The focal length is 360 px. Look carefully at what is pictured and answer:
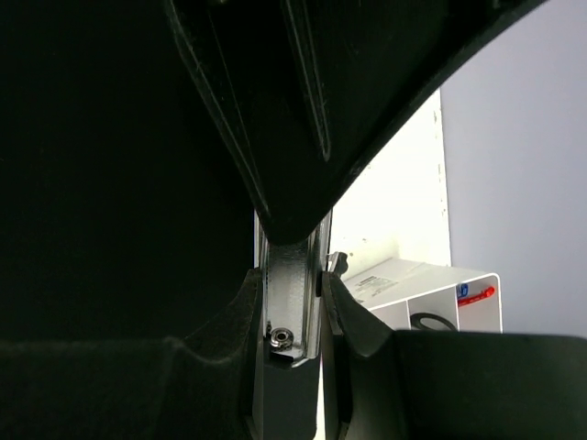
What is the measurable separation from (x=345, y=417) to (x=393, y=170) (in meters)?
0.423

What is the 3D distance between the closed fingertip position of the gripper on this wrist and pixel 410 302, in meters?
0.282

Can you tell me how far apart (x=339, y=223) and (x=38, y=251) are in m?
0.318

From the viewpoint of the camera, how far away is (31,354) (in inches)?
1.33

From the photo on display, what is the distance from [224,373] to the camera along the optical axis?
0.195 ft

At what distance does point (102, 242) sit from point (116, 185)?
0.080 feet

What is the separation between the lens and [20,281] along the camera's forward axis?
0.466 ft

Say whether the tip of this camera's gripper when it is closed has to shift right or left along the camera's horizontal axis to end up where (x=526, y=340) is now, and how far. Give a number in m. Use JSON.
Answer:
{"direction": "right", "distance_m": 0.024}

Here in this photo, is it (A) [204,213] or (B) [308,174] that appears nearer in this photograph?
(B) [308,174]

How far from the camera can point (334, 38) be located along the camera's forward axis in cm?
7.8

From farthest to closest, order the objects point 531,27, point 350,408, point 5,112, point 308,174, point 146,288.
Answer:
point 531,27
point 146,288
point 5,112
point 308,174
point 350,408

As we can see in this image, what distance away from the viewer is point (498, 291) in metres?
0.383

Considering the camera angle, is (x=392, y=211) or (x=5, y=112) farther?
(x=392, y=211)

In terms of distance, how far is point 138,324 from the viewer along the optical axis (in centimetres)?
15.3

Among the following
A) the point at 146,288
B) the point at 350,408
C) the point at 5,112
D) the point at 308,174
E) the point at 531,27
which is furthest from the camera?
the point at 531,27

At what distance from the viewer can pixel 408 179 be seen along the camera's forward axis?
19.11 inches

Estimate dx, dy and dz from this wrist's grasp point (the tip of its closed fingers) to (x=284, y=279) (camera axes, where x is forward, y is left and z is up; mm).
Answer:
(-4, 3, 1)

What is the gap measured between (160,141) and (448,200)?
501 mm

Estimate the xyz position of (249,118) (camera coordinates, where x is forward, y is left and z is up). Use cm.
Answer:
(8.9, 1.2, 2.6)

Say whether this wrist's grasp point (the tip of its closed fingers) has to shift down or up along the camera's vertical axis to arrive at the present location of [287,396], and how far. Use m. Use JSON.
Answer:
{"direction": "down", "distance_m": 0.060}

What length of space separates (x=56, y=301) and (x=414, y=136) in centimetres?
45.0

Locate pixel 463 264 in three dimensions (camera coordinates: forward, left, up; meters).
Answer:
(0.551, -0.254, -0.064)

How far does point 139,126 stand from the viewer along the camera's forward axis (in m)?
0.124

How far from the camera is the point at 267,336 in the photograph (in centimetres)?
15.5

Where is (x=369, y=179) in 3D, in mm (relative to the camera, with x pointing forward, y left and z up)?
(442, -87, 53)

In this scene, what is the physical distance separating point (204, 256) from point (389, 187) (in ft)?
1.184

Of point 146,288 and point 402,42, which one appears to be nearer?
point 402,42
